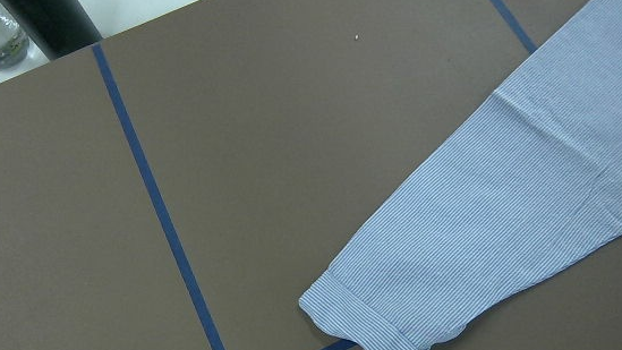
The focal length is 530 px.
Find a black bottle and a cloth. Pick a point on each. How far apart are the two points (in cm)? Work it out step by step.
Black bottle: at (42, 5), depth ~ 55.8 cm
Cloth: at (576, 150), depth ~ 49.6 cm
Gap in the image plane ~ 56.3 cm
Depth gap = 55.8 - 49.6 = 6.2 cm
Distance = sqrt(gap in the image plane**2 + depth gap**2) = sqrt(56.3**2 + 6.2**2) = 56.6 cm
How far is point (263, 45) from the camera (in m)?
0.549
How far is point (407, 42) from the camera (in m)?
0.543
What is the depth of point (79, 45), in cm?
62.4
